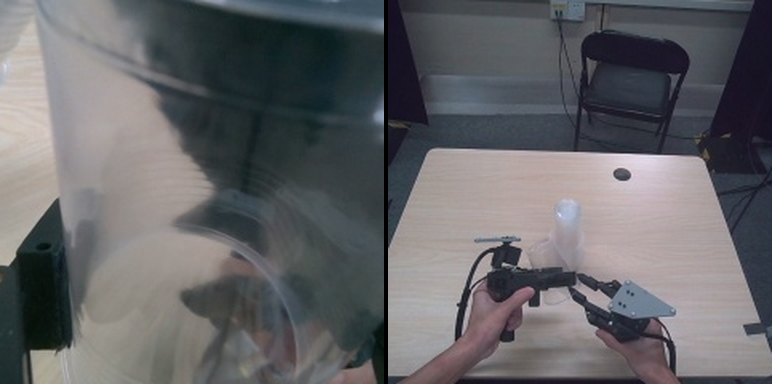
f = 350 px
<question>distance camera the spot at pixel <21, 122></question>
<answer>About 260 mm</answer>
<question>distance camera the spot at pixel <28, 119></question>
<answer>About 267 mm</answer>
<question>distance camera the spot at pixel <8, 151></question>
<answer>About 235 mm</answer>
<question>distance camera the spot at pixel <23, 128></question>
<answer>About 258 mm</answer>
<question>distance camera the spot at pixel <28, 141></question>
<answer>About 255 mm</answer>
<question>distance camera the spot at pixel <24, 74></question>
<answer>About 290 mm</answer>
